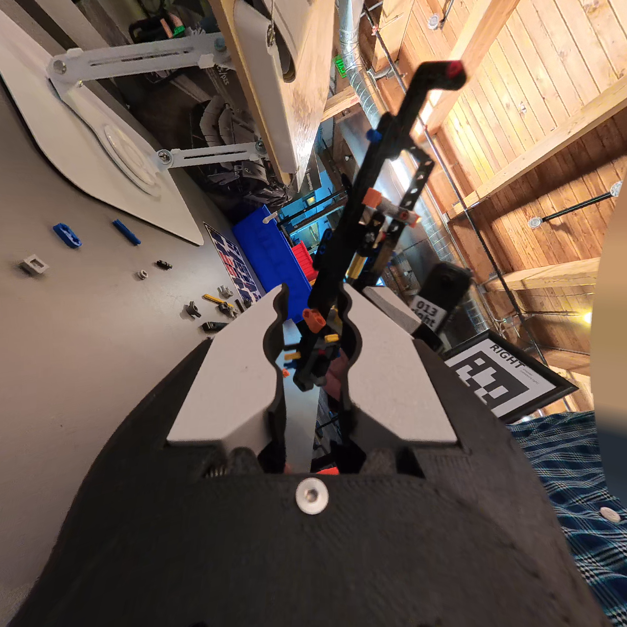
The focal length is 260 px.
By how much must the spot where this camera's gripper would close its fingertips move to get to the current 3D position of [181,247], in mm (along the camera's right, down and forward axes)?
(-161, -65, 168)

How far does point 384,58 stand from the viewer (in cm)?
382.7

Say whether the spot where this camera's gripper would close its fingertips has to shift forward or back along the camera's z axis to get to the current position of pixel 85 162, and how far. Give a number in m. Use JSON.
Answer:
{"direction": "forward", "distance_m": 0.066}

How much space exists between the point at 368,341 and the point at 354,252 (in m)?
0.07

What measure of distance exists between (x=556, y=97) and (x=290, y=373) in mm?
3534

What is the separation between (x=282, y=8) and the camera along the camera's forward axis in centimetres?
18.5

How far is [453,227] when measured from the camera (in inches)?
165.31

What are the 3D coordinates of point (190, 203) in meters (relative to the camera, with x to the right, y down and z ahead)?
(-0.207, -0.184, 0.442)

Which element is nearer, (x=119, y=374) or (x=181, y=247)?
(x=119, y=374)

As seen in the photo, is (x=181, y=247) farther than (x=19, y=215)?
Yes

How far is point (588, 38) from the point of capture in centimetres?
197.1

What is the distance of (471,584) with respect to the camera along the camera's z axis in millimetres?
39

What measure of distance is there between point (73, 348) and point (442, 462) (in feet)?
0.56

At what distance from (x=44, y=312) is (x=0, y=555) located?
0.10m

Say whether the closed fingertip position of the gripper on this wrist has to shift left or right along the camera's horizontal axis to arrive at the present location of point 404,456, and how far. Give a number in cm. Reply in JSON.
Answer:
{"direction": "right", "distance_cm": 2.1}

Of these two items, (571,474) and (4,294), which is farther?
(571,474)

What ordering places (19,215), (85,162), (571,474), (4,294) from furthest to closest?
(571,474)
(85,162)
(19,215)
(4,294)

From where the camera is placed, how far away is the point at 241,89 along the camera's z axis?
42.1 cm

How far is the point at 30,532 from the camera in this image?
0.09 metres

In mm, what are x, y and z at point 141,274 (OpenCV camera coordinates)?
(-141, -32, 215)

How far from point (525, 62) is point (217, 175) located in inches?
138.44

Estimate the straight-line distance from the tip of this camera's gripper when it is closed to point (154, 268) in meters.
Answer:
0.18

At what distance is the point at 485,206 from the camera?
373.7cm

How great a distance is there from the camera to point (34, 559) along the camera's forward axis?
89 millimetres

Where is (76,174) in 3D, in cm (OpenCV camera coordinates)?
(-18.0, -10.6, 20.0)

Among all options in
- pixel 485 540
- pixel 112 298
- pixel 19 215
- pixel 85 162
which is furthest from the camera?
pixel 85 162

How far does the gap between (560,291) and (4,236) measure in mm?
4522
